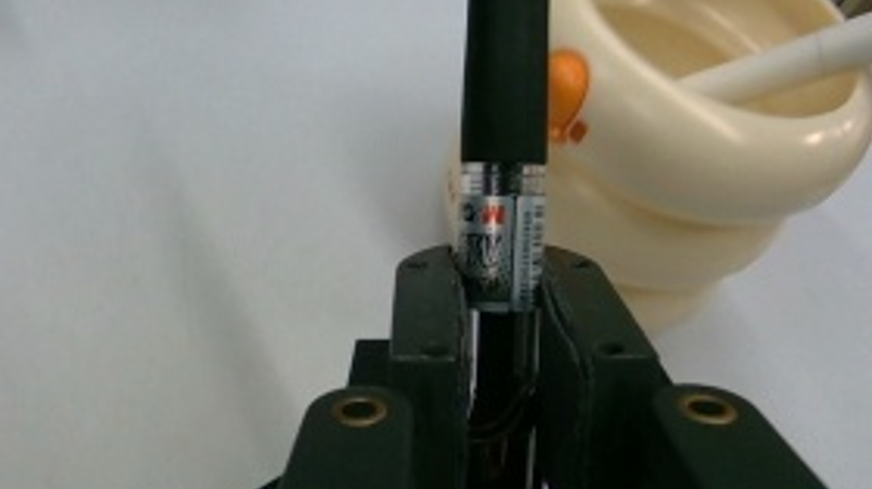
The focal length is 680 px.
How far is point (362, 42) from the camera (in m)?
0.283
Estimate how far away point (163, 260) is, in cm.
20.9
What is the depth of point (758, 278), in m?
0.263
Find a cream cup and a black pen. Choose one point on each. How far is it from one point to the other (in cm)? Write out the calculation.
Cream cup: at (692, 151), depth ≈ 15.0 cm
Black pen: at (502, 73), depth ≈ 9.2 cm
Offset across the image ≈ 4.8 cm
Depth offset = 15.0 - 9.2 = 5.8 cm
Distance = √(offset across the image² + depth offset²) = √(4.8² + 5.8²) = 7.5 cm
